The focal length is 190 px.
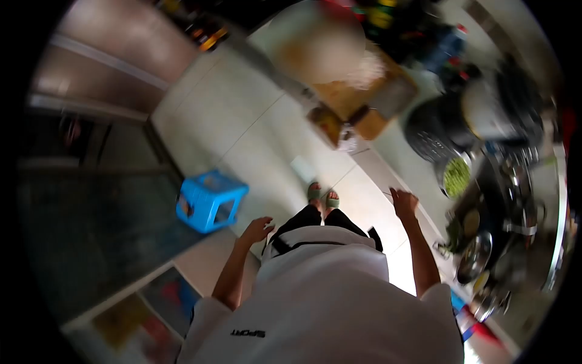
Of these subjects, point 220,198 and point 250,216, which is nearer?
point 220,198

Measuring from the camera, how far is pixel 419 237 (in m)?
0.438

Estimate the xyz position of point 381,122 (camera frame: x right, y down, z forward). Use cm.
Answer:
(27.2, -17.6, 55.2)

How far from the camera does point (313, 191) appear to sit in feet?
4.570

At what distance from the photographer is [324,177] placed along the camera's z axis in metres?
1.396

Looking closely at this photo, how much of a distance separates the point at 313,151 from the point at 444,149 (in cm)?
101.4

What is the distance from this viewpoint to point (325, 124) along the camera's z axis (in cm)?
72.2

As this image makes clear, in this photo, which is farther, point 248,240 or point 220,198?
point 220,198

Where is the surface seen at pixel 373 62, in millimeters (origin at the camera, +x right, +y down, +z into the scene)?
(256, -391, 513)

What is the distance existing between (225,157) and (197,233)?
0.676 meters

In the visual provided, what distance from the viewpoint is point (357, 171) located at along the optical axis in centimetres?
131.6

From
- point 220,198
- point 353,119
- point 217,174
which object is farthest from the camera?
point 217,174

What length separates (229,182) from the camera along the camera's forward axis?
54.90 inches

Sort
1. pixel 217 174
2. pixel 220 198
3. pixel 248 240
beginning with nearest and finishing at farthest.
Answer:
1. pixel 248 240
2. pixel 220 198
3. pixel 217 174

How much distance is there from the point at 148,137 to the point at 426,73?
2341 millimetres

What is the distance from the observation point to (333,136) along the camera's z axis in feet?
2.404

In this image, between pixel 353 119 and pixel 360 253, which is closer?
pixel 360 253

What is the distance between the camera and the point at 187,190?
1096mm

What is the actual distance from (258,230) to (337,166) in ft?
3.089

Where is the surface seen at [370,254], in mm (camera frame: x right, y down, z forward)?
(160, 174, 369)

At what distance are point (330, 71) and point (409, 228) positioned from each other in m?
0.571

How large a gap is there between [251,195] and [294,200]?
0.341 m

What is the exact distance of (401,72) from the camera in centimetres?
54.4
